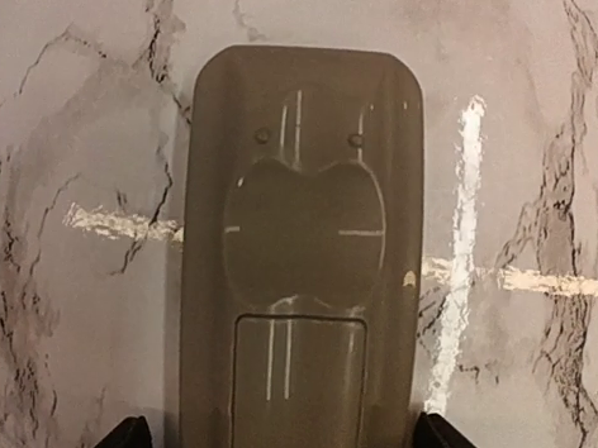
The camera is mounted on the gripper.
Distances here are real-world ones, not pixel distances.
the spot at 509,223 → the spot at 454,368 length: 39 mm
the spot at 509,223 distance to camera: 101 mm
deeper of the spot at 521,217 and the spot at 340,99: the spot at 521,217
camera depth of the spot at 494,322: 99 mm
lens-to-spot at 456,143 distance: 101 mm
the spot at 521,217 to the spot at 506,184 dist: 9 mm
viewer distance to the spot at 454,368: 98 mm
